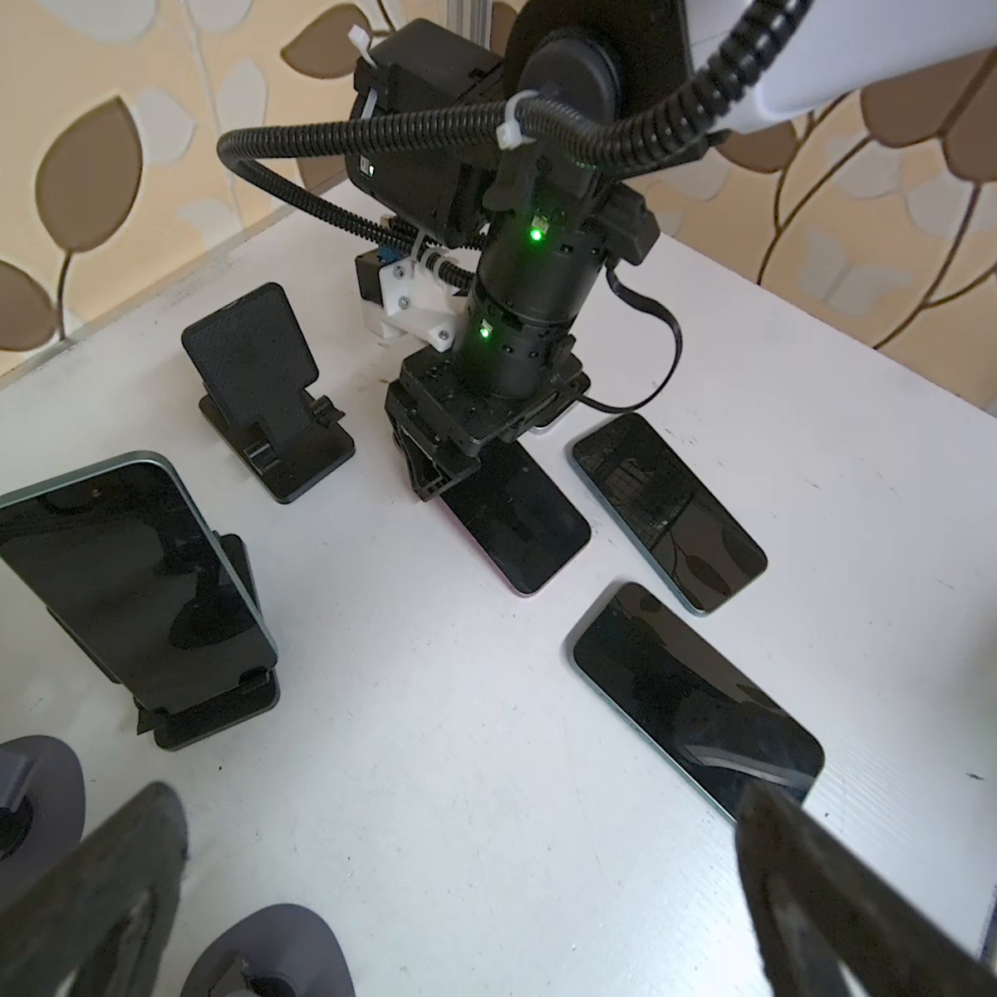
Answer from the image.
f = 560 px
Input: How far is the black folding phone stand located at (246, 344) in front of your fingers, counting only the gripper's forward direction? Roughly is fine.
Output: Approximately 29 cm.
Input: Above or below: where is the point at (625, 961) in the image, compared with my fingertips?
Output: Below.
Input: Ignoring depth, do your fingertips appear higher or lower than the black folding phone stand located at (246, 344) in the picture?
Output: Lower.
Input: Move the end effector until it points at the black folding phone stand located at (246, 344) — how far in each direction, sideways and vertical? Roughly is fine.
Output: Left by 13 cm, then up by 1 cm.
